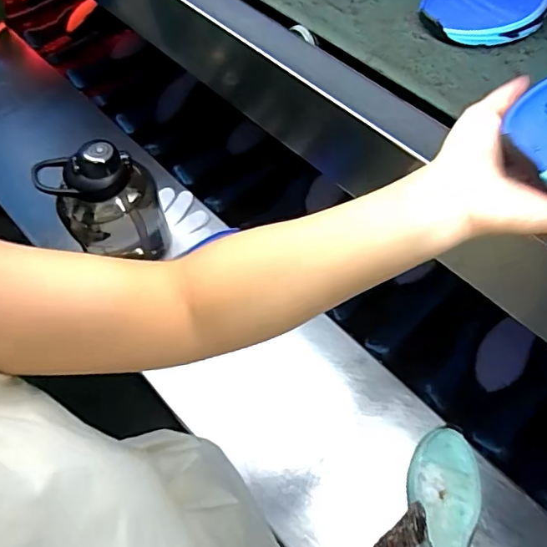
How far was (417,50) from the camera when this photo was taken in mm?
414

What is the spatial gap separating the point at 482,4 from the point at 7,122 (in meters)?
0.906

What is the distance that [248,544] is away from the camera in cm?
50.4

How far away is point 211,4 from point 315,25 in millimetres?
97

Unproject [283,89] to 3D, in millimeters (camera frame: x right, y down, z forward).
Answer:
(14, -253, 659)

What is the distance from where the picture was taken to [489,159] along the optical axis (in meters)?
0.281

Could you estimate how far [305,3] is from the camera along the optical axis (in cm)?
45.0

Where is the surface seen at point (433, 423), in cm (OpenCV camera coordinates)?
(21.1, 19.1, 67.9)

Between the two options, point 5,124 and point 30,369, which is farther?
point 5,124

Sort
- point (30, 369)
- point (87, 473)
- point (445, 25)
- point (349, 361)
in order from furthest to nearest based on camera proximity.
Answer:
1. point (349, 361)
2. point (445, 25)
3. point (30, 369)
4. point (87, 473)

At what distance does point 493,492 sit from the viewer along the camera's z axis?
2.102 feet

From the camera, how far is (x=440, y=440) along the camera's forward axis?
64.7 cm

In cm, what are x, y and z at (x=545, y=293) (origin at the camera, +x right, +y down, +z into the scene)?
(37.8, 2.5, 68.3)

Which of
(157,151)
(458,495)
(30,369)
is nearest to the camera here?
(30,369)

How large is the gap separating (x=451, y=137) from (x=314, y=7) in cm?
24.0

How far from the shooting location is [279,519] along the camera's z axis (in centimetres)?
64.0

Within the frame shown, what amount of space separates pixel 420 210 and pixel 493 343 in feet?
1.737

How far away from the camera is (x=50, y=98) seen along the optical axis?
102.7cm

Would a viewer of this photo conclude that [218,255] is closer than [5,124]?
Yes

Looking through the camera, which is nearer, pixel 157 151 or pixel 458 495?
pixel 458 495

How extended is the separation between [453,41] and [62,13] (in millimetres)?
1075

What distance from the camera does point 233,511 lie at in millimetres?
516

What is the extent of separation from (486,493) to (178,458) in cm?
38.0
